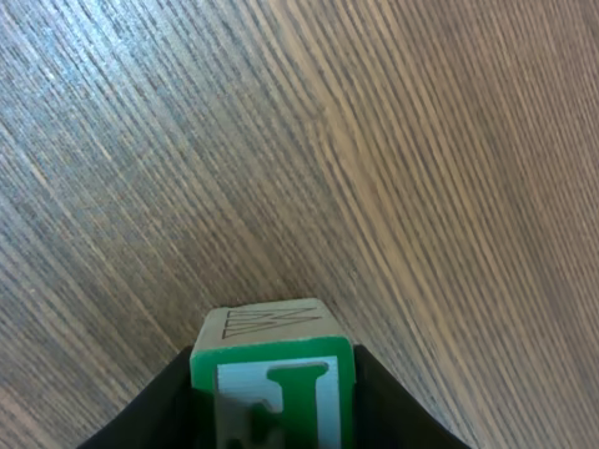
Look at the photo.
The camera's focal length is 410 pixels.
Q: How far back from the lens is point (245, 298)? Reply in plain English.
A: Its depth is about 105 mm.
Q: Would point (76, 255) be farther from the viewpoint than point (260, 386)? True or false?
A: true
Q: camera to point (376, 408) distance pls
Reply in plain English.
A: 69 mm, roughly.
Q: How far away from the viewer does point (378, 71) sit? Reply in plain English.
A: Close to 111 mm.
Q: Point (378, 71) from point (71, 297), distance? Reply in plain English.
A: roughly 97 mm
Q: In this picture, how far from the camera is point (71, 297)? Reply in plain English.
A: I'd say 91 mm.
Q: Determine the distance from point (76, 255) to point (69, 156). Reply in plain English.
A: Around 23 mm.
